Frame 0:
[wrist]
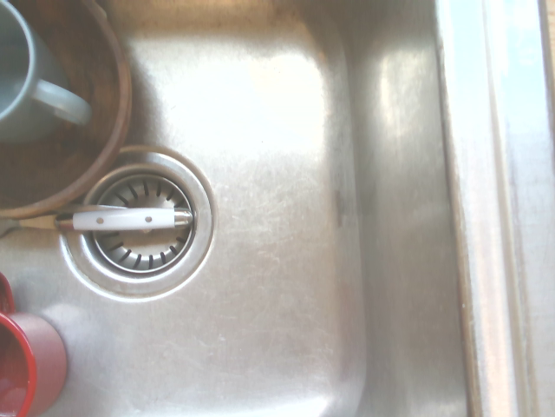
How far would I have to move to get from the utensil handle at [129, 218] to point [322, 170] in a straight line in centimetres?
14.7

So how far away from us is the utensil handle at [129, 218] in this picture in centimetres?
38.6

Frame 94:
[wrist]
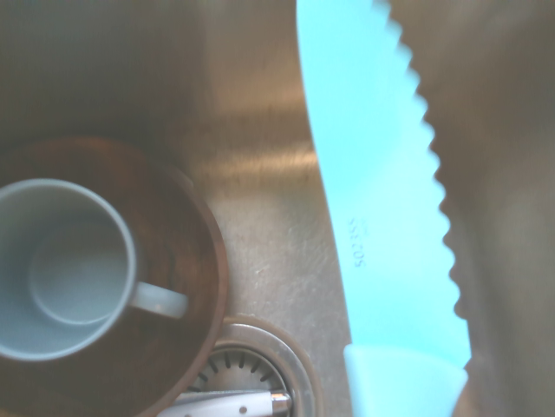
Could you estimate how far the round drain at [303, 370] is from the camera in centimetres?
35.0

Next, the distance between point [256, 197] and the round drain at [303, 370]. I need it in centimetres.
12.1

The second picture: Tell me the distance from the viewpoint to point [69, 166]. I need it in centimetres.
33.2

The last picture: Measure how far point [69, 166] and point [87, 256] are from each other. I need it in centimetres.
5.9

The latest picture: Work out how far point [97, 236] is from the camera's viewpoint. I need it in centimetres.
34.6

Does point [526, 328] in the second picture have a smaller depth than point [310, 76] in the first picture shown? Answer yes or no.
yes

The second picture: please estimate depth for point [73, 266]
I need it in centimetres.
34.1

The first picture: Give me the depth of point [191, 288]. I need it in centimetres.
39.1

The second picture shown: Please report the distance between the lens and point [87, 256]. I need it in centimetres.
34.3

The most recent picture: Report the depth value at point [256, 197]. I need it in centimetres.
37.0

